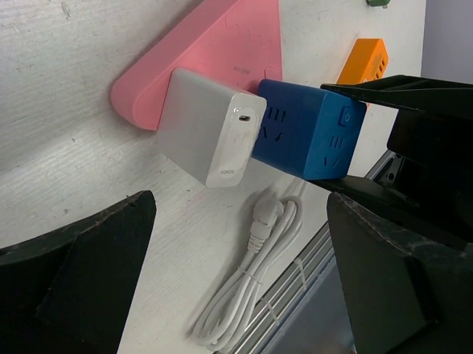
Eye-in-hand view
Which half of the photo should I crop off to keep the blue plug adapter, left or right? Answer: left
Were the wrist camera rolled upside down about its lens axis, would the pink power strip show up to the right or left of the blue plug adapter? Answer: right
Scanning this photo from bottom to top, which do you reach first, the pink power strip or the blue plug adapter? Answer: the blue plug adapter
